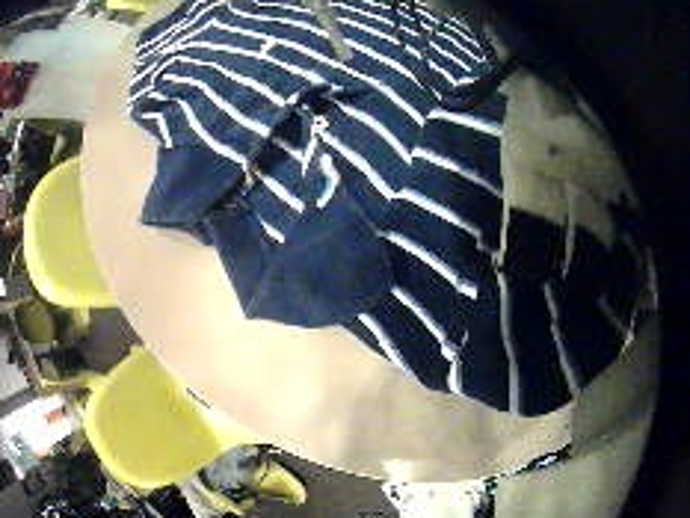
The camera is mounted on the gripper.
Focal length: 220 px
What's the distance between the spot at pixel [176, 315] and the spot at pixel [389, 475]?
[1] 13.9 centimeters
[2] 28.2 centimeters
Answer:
2
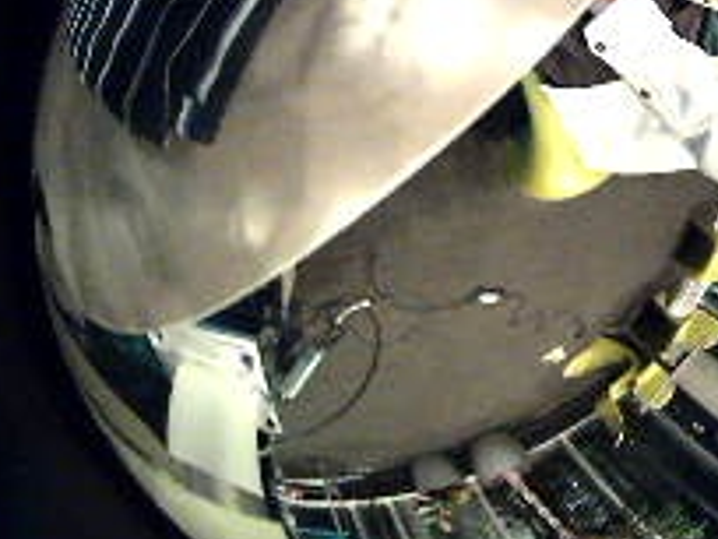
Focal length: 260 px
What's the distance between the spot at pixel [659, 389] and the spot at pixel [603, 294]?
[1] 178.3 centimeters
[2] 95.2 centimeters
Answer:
2
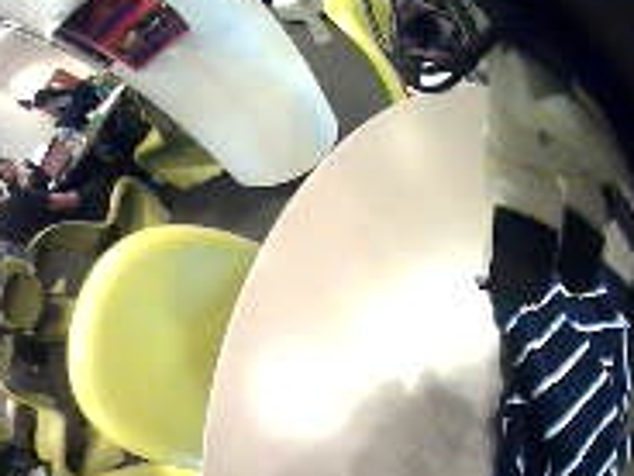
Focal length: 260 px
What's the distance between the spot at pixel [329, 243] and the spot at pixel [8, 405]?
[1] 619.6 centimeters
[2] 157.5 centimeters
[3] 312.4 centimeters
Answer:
3
